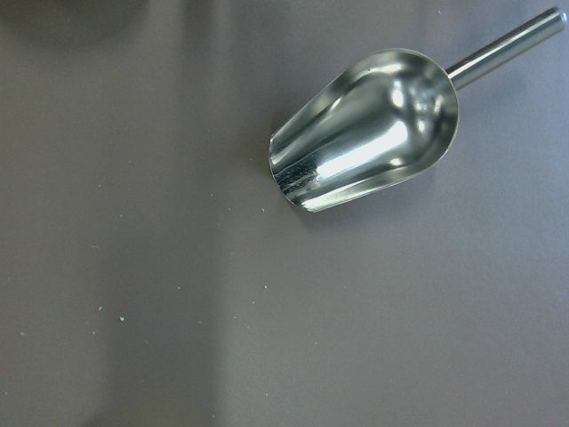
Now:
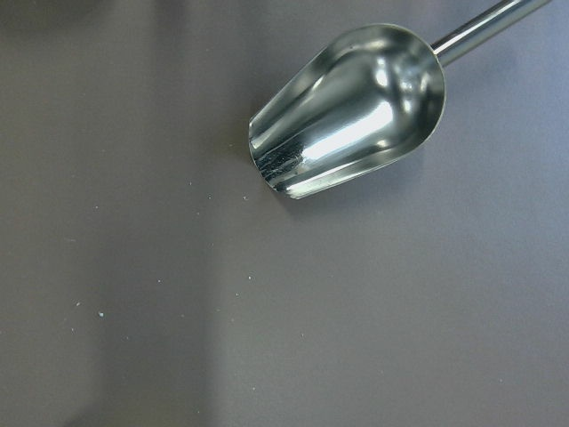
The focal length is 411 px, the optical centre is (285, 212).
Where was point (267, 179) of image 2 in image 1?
[285, 192]
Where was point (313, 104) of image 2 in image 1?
[331, 123]
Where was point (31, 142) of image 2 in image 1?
[61, 152]
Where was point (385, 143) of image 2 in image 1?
[399, 161]
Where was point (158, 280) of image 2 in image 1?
[178, 287]
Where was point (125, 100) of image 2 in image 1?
[152, 114]
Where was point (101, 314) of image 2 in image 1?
[122, 318]
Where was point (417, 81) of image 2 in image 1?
[431, 103]
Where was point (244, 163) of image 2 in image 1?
[263, 176]
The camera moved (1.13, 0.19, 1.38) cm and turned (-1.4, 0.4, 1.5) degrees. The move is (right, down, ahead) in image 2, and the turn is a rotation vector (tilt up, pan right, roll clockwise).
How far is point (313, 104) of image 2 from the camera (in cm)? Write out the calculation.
Same point in image 1: (331, 123)
Lens distortion: small
With the camera's turn undone = (331, 123) rotated by (1.4, -0.4, -1.5) degrees = (326, 111)
Shift in x = 326 - 313 = 13 px
Pixels from centre = 326 - 285 = 41 px
Depth = (focal length * move right - pixels from centre * move ahead) / shift = (411 * 1.13 - 41 * 1.38) / 13 = (464.43 - 56.58) / 13 = 407.85 / 13 = 31.4 cm
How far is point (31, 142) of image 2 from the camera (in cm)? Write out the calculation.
Same point in image 1: (61, 152)
Lens distortion: small
With the camera's turn undone = (61, 152) rotated by (1.4, -0.4, -1.5) degrees = (55, 147)
Shift in x = 55 - 31 = 24 px
Pixels from centre = 55 - 285 = -230 px
Depth = (focal length * move right - pixels from centre * move ahead) / shift = (411 * 1.13 - (-230) * 1.38) / 24 = (464.43 - (-317.4)) / 24 = 781.83 / 24 = 32.6 cm
